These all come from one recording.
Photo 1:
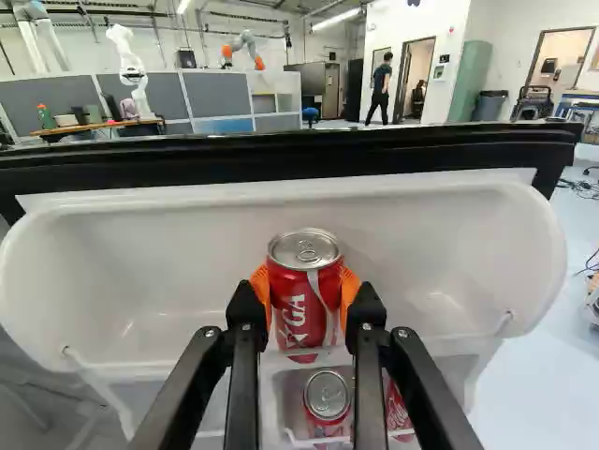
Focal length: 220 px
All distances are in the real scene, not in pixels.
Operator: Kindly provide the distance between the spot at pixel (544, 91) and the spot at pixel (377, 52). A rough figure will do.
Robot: Approx. 522 centimeters.
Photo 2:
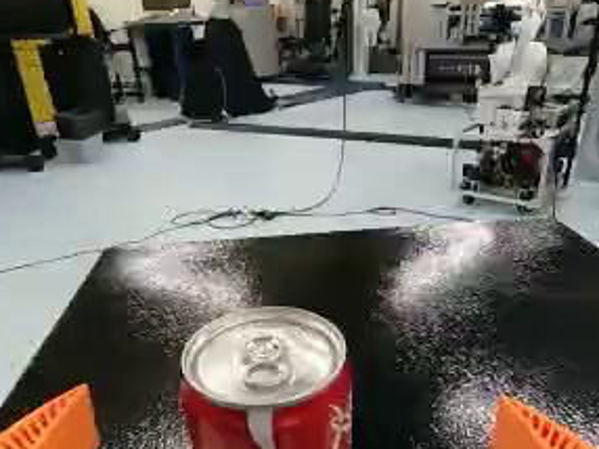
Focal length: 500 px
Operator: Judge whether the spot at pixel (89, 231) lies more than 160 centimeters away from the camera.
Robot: Yes.
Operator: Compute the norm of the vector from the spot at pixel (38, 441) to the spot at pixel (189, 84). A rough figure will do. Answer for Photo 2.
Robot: Approx. 589 centimeters.
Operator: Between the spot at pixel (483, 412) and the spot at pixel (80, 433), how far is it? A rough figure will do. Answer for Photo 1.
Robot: Approx. 99 centimeters.
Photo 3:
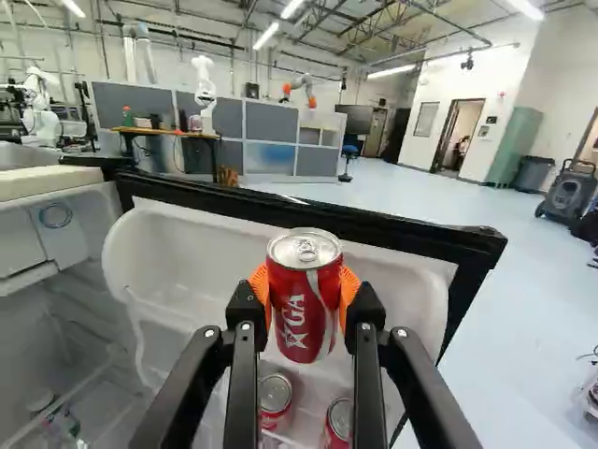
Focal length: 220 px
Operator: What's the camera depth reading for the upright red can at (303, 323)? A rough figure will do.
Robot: Approx. 16 centimeters.
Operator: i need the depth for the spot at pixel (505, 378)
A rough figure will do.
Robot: Approx. 97 centimeters.
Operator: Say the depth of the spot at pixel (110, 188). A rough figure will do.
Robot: Approx. 31 centimeters.
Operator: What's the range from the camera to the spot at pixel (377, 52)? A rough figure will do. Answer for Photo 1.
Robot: Approx. 701 centimeters.
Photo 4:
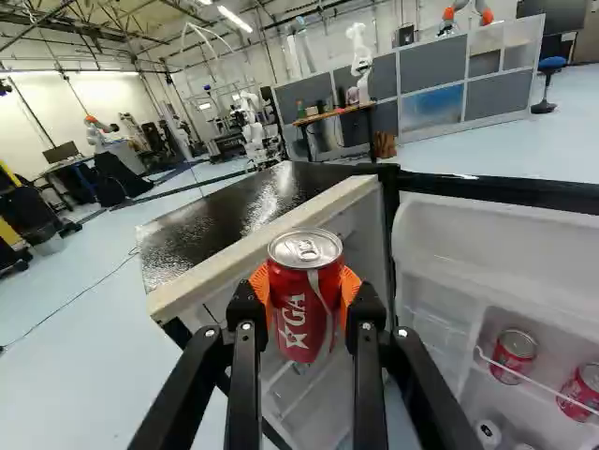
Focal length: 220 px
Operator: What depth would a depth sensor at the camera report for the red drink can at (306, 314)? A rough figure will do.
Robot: Approx. 16 centimeters.
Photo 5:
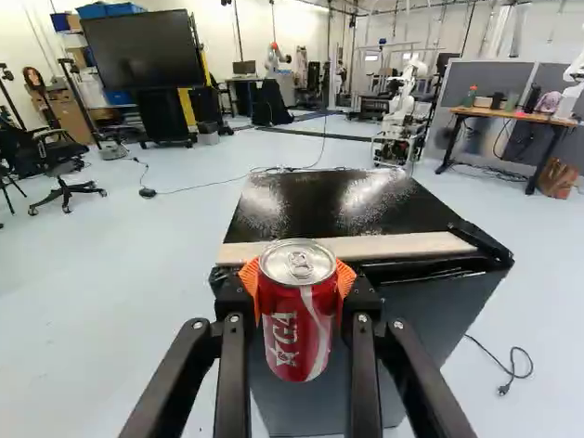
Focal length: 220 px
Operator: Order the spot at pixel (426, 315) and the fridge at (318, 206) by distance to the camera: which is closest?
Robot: The spot at pixel (426, 315).
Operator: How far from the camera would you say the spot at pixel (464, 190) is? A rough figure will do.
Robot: Approx. 230 centimeters.
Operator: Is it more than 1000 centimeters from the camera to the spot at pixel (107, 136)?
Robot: No.
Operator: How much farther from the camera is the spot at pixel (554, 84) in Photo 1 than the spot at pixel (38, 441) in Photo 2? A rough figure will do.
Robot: 500 centimeters.
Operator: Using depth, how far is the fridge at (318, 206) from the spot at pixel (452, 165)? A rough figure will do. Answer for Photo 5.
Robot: Approx. 333 centimeters.
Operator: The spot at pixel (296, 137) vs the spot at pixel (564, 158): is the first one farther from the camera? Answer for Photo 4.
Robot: Yes.
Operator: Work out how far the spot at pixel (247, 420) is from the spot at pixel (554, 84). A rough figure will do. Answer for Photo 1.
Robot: Approx. 867 centimeters.
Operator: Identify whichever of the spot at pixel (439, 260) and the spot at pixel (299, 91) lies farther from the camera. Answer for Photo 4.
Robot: The spot at pixel (299, 91).
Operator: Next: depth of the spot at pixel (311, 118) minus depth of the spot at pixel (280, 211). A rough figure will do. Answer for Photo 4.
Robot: Approx. 248 centimeters.
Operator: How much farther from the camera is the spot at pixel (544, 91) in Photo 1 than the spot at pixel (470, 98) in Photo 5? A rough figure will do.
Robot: 104 centimeters.
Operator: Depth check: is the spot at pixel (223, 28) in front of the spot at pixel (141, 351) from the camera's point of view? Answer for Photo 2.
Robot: No.
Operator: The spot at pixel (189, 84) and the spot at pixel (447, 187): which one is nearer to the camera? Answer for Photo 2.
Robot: The spot at pixel (447, 187).
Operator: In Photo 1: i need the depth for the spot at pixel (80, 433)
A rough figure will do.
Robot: Approx. 32 centimeters.
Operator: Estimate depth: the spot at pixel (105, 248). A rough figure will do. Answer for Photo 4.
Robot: Approx. 265 centimeters.
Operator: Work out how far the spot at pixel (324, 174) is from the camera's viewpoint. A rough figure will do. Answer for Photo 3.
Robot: Approx. 417 centimeters.
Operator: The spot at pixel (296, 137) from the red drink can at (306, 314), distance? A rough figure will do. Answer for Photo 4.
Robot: Approx. 368 centimeters.
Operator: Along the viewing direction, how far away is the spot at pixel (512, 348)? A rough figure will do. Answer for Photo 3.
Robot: Approx. 113 centimeters.
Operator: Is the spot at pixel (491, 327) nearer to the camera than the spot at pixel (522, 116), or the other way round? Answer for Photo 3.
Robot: The spot at pixel (491, 327).
